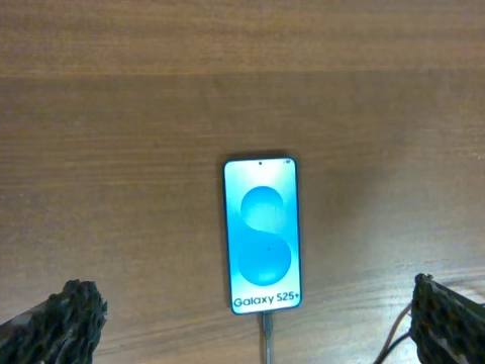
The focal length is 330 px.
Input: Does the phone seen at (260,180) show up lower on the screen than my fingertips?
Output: no
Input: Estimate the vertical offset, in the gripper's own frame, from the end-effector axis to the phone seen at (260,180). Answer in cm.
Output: down 7.0
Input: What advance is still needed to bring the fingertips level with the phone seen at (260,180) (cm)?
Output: 22.3
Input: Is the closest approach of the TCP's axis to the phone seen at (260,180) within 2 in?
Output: no
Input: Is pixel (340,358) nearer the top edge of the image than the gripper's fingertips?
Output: no
